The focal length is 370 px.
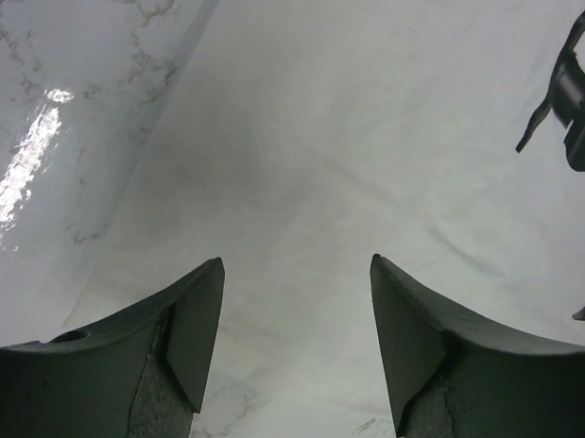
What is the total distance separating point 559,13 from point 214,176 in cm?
24.9

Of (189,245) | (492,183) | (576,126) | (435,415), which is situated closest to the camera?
(435,415)

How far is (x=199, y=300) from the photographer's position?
11.3 cm

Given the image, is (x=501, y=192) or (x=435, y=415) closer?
(x=435, y=415)

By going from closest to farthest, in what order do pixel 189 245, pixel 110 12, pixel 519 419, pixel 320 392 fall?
pixel 519 419
pixel 110 12
pixel 189 245
pixel 320 392

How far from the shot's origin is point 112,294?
0.163 m

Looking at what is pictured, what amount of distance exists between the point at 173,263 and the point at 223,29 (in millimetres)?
105

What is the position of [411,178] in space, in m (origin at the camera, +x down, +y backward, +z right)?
(-0.024, -0.217, 0.070)

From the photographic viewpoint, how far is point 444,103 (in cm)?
21.4

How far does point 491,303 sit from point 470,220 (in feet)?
0.256

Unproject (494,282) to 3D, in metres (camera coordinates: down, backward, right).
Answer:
(0.048, -0.272, 0.151)

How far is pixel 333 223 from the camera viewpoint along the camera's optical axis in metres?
0.201

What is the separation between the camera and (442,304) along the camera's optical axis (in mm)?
94

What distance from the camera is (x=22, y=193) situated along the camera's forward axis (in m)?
0.141

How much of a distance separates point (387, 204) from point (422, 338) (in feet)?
0.448

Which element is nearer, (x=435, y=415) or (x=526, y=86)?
(x=435, y=415)

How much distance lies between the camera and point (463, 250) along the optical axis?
25.0 cm

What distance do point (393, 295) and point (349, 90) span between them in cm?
11.7

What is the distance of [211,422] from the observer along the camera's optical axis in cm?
19.8

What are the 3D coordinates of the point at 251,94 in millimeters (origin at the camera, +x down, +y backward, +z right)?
(-56, -168, -18)

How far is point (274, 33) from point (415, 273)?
162mm

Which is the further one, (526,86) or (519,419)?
(526,86)

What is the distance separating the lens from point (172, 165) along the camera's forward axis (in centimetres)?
16.1
